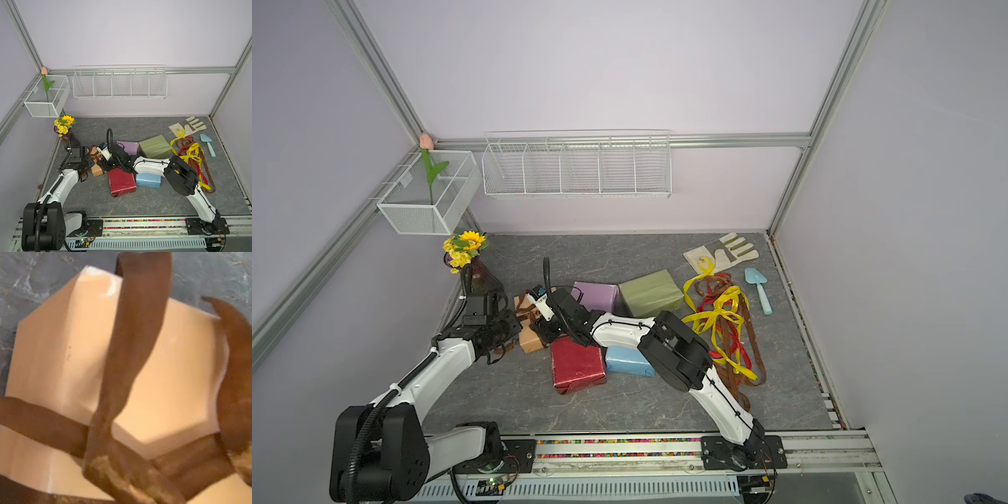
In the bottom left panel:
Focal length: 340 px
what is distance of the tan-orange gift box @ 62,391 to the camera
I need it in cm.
Close to 12 centimetres.
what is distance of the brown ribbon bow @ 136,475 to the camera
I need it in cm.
Close to 11 centimetres.
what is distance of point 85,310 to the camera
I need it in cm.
Close to 12 centimetres.
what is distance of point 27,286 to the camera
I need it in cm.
Close to 18 centimetres.
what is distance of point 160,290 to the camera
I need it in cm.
Close to 14 centimetres.
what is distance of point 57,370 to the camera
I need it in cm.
Close to 12 centimetres.
